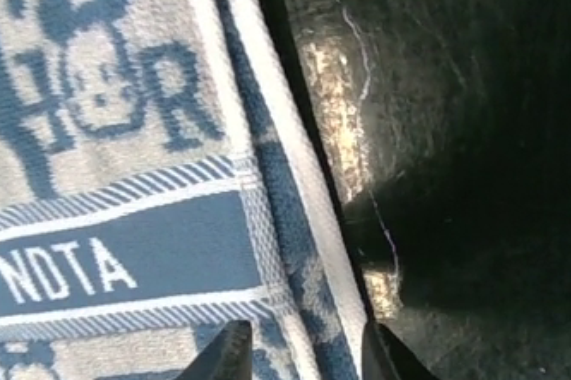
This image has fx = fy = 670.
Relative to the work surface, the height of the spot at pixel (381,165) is 0.0cm.
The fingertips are 2.0cm off the work surface.
